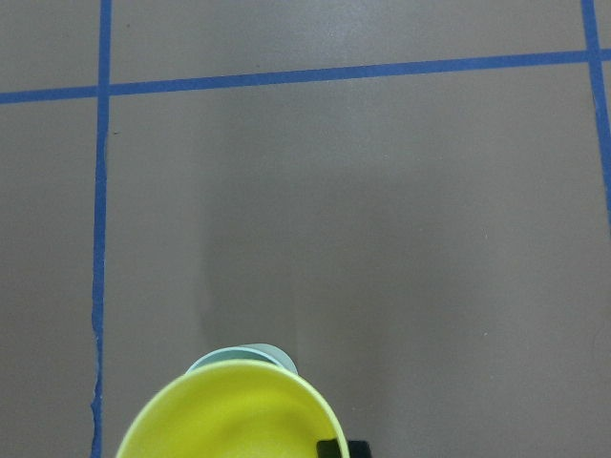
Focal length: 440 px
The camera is 13.6 in above the tabletop.
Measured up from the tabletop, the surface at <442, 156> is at 0.0 in.
